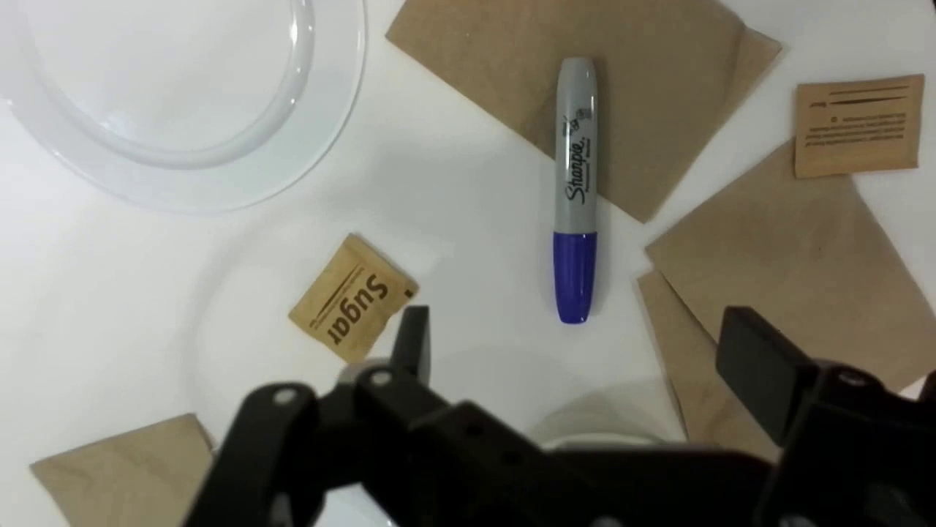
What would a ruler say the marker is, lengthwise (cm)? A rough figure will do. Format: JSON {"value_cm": 14}
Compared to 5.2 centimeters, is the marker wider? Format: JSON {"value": false}
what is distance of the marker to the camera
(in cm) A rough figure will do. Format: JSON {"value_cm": 27}
